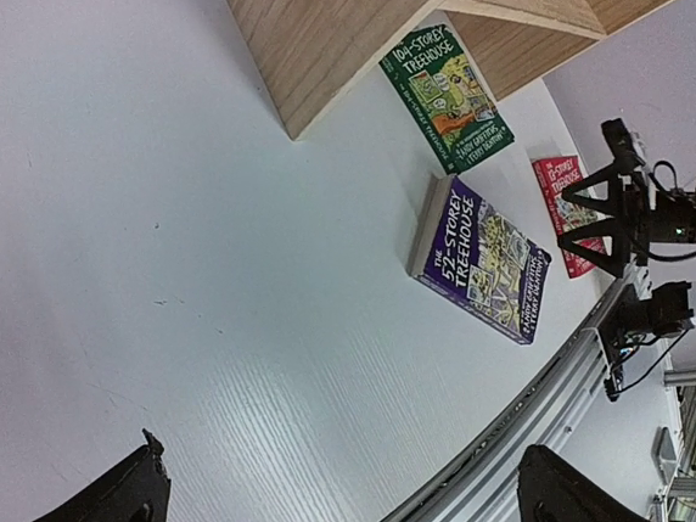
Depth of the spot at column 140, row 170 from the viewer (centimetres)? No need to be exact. 31 cm
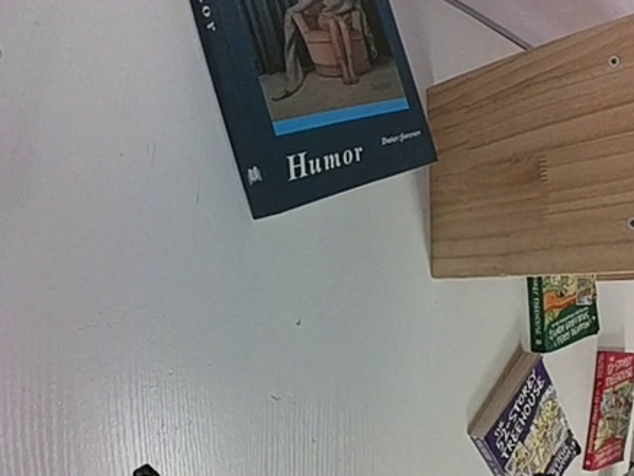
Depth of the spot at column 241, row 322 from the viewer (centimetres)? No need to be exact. 36 cm
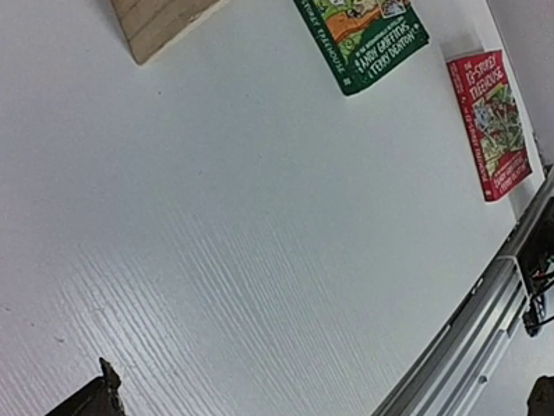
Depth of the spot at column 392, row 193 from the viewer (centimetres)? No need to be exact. 48 cm
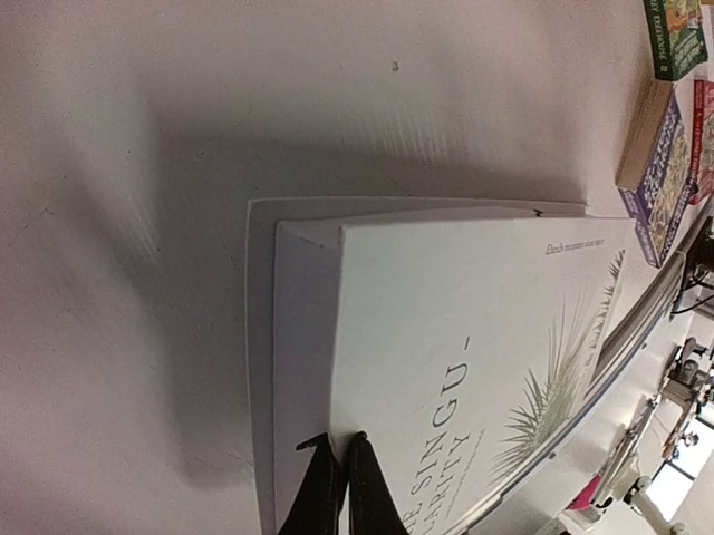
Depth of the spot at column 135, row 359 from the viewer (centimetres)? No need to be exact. 14 cm
